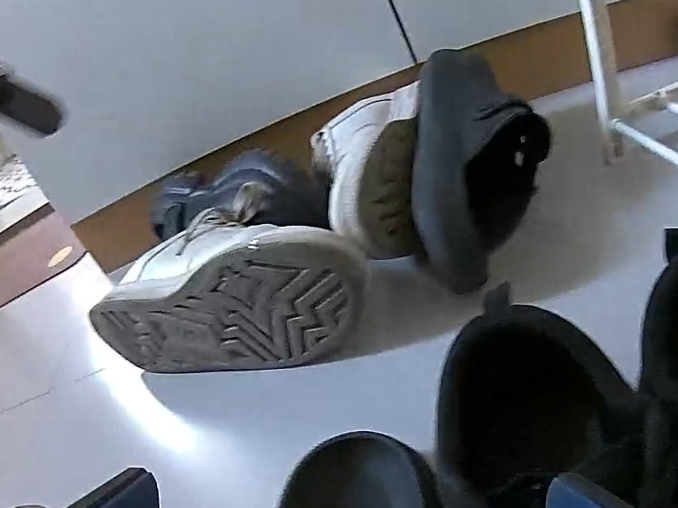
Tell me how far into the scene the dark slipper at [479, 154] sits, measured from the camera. 47.8 centimetres
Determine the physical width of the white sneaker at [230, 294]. 14.1 centimetres
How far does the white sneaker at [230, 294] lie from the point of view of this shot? 45.1 centimetres
